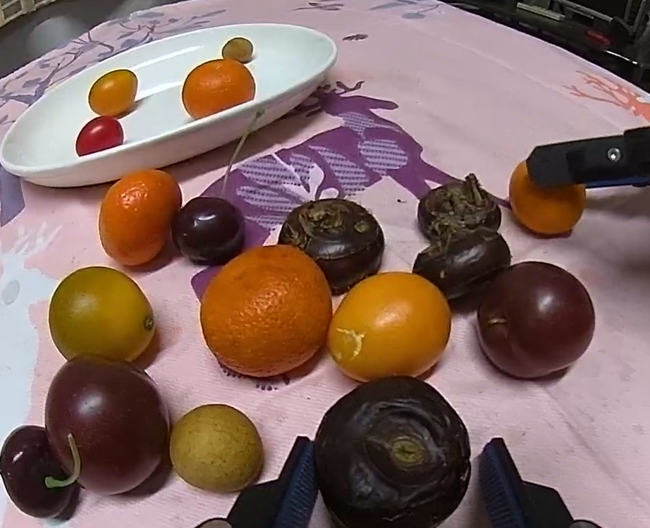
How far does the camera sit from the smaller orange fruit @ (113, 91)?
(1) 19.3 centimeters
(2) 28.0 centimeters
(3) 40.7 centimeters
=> 2
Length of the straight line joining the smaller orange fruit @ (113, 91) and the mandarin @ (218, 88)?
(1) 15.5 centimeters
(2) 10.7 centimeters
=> 2
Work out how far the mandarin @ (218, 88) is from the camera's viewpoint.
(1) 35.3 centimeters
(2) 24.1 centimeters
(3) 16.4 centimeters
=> 2
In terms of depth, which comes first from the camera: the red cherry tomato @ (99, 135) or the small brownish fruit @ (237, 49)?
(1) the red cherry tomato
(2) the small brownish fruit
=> 1
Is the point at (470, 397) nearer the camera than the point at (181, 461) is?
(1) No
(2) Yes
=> 1
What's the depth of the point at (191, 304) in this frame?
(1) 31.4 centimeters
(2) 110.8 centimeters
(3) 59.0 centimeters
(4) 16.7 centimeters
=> 4
